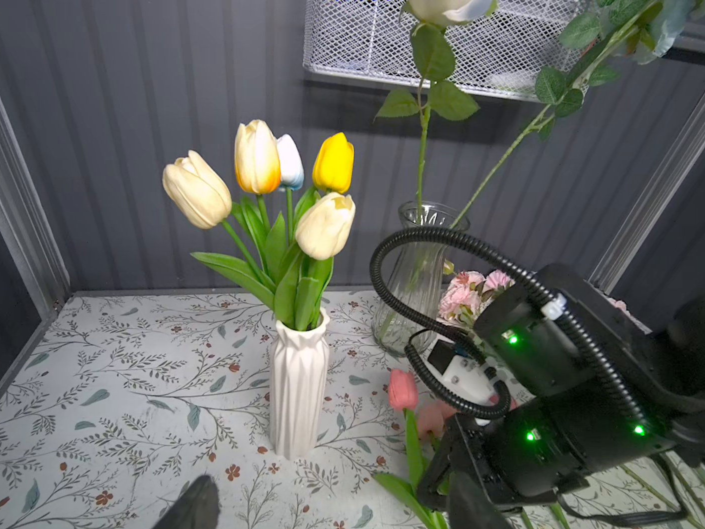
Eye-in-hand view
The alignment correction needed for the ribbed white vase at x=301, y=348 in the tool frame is 0.026m left and 0.090m down.
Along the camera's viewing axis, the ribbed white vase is 0.310m out.
